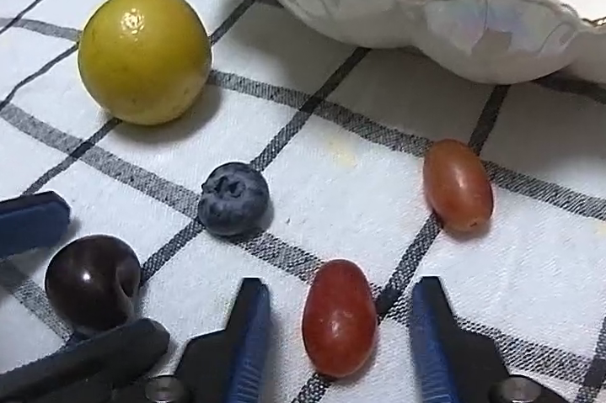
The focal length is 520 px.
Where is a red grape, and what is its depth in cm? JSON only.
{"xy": [339, 328], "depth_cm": 11.6}
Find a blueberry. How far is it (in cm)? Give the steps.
Location: (233, 199)
Opposite edges: (234, 161), (234, 241)
Size in pixels = 241 − 161 = 80 px
Physical size ≈ 2.3 cm
Depth = focal length × physical size / size in pixels = 520 × 2.3 / 80 = 14.9 cm
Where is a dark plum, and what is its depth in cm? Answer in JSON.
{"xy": [93, 282], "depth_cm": 11.8}
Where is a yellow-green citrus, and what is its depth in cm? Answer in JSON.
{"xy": [145, 55], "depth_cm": 15.4}
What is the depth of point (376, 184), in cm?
16.0
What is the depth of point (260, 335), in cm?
10.7
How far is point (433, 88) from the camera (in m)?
0.186
